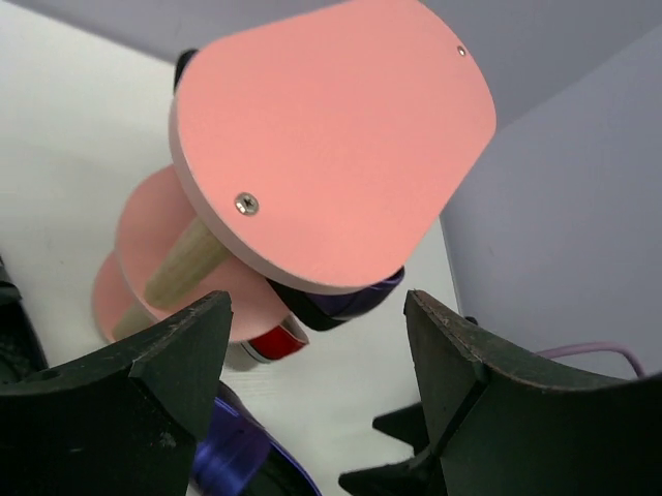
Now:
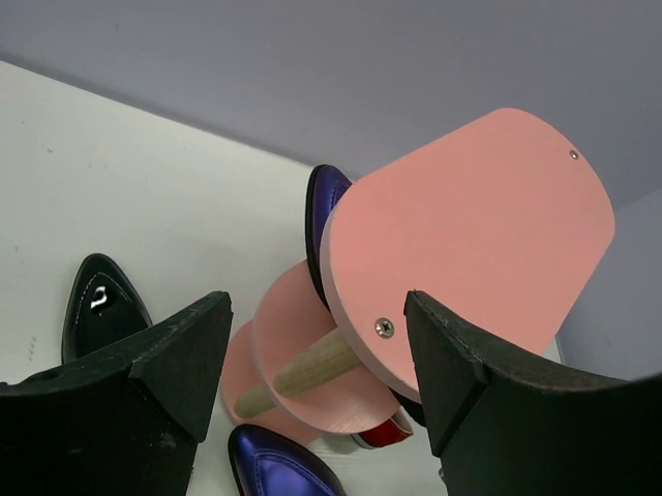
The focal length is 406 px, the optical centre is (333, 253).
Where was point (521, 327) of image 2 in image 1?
[400, 211]
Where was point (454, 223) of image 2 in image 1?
[332, 102]
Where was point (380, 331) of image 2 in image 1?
[241, 208]
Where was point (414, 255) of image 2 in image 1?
[284, 131]
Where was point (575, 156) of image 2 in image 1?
[463, 52]
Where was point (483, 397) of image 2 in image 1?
on the gripper
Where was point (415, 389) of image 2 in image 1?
[282, 270]
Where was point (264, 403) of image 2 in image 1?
[140, 321]
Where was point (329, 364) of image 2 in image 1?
[193, 258]
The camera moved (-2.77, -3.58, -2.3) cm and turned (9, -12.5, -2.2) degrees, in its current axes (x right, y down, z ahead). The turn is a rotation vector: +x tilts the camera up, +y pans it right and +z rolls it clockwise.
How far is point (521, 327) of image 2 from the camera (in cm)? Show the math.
In image 1: (400, 211)
Lens distortion: small
Without the rotation = (400, 211) rotated by (-9, 12.5, 2.2) degrees = (496, 279)
Shift in y = 279 − 327 = -48 px
Pixels from centre = 279 − 253 = 26 px
Depth = (focal length × move down − pixels from centre × move ahead) / shift = (406 × (-3.58) − 26 × (-2.3)) / (-48) = (-1453.48 − (-59.8)) / (-48) = -1393.68 / (-48) = 29.0 cm
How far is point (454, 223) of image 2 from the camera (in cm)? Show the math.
In image 1: (332, 102)
Lens distortion: small
Without the rotation = (332, 102) rotated by (-9, 12.5, 2.2) degrees = (425, 170)
Shift in y = 170 − 223 = -53 px
Pixels from centre = 170 − 253 = -83 px
Depth = (focal length × move down − pixels from centre × move ahead) / shift = (406 × (-3.58) − (-83) × (-2.3)) / (-53) = (-1453.48 − 190.9) / (-53) = -1644.38 / (-53) = 31.0 cm
